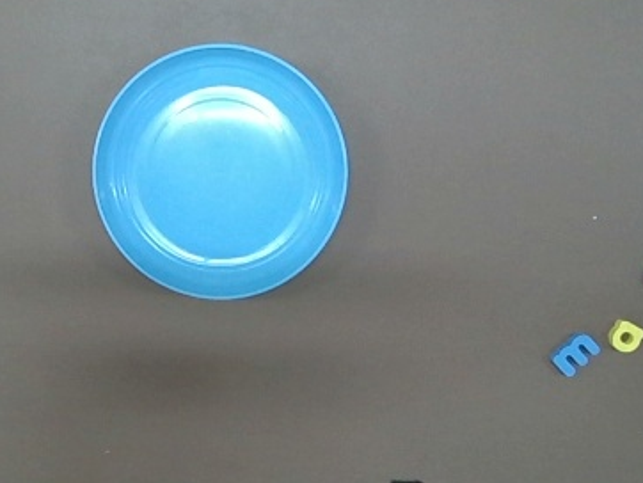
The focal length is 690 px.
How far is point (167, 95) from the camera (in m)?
0.538
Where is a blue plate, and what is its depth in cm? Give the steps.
Position in the image: (219, 167)
Opposite edges: (93, 172), (347, 172)
Apparent size = 347 - 93 = 254 px
Physical size ≈ 19.7 cm
Distance from the camera = focal length · physical size / apparent size = 690 · 19.7 / 254 = 53.5 cm
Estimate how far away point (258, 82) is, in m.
0.536
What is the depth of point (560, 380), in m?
0.587
